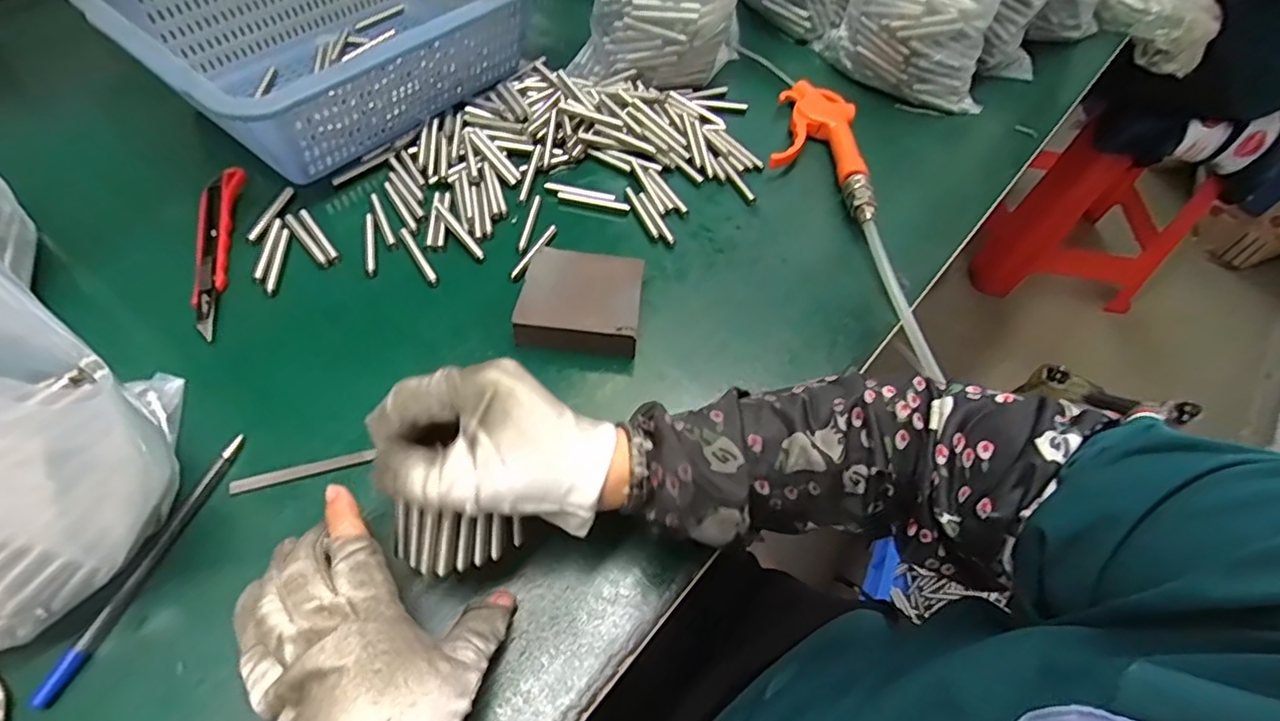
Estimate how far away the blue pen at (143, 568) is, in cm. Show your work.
Opposite edges: (245, 440), (35, 710)
Physical size across the view ≈ 17.6 cm
Apparent size = √((245 − 35)² + (710 − 440)²) = 342 px
Focal length ≈ 610 px
Depth = focal length × physical size ÷ apparent size = 610 × 17.6 ÷ 342 = 31.4 cm
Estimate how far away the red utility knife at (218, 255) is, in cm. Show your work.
Opposite edges: (235, 166), (203, 339)
Physical size across the view ≈ 12.3 cm
Apparent size = √((235 − 203)² + (339 − 166)²) = 176 px
Depth = focal length × physical size ÷ apparent size = 610 × 12.3 ÷ 176 = 42.6 cm
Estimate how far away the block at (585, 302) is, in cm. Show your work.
Opposite edges: (517, 298), (640, 314)
Physical size across the view ≈ 8.4 cm
Apparent size = √((640 − 517)² + (314 − 298)²) = 124 px
Depth = focal length × physical size ÷ apparent size = 610 × 8.4 ÷ 124 = 41.3 cm
